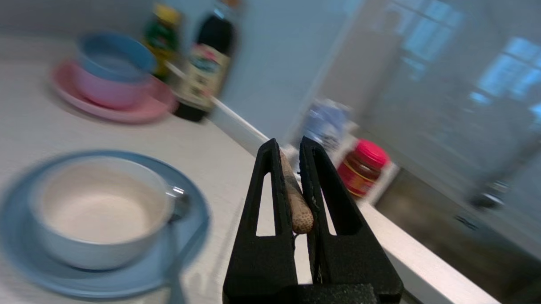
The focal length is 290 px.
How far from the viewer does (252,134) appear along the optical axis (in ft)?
1.831

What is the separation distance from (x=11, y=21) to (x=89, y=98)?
0.189m

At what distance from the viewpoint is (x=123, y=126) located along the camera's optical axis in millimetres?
472

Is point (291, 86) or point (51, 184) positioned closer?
point (51, 184)

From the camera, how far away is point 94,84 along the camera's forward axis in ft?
1.483

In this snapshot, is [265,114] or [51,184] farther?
[265,114]

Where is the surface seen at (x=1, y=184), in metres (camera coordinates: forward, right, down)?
(0.304, -0.285, 0.034)

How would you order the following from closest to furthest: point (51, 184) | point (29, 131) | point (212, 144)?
point (51, 184) → point (29, 131) → point (212, 144)

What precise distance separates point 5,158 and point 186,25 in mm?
397

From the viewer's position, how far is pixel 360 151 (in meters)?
0.525

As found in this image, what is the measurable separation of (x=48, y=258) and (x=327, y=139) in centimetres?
43.7

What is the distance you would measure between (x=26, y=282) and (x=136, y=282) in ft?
0.278

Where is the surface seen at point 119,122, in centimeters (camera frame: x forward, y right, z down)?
(47.6, -24.9, -4.8)

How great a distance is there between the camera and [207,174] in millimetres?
459

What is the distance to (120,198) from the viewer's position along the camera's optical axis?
0.332 metres

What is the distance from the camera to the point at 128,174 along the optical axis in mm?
326

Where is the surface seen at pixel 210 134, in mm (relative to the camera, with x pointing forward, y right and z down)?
(566, -118, -35)

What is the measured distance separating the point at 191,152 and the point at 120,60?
8.48 inches

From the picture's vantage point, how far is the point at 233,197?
17.23 inches

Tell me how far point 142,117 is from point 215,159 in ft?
0.466

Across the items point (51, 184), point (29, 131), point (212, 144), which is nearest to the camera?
point (51, 184)

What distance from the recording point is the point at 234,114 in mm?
580
